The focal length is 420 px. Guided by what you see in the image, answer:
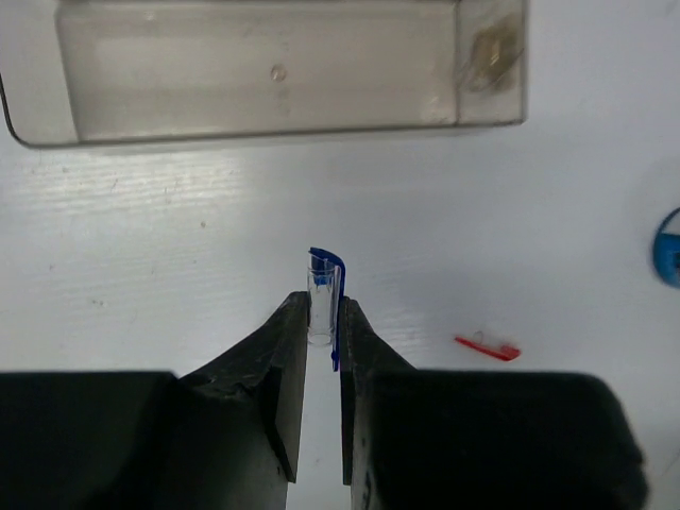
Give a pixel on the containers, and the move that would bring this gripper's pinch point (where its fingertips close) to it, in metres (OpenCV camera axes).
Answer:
(266, 129), offset (-0.037, -0.092, 0.093)

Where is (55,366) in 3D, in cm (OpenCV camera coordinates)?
(-17.0, 6.4, 24.7)

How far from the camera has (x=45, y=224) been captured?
23.1 centimetres

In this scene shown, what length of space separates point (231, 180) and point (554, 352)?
26.0 centimetres

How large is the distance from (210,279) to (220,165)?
2.71 inches

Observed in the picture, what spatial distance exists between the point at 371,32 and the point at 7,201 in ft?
0.738

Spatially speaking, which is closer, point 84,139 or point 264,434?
point 264,434

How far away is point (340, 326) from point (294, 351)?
0.045 feet

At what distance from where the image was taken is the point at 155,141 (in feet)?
0.765

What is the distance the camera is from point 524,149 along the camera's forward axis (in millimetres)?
274

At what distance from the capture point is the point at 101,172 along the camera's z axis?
0.232 m

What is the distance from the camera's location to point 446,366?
0.295 meters

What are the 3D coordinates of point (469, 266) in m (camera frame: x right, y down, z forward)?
(0.088, 0.005, 0.283)

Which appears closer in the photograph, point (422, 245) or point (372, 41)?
point (372, 41)

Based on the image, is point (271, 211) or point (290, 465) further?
point (271, 211)

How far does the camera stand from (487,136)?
0.268 metres

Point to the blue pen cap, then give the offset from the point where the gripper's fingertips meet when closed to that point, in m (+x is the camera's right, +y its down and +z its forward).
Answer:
(323,278), offset (0.000, -0.010, -0.006)

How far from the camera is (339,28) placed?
23.9cm

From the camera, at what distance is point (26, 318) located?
0.784ft
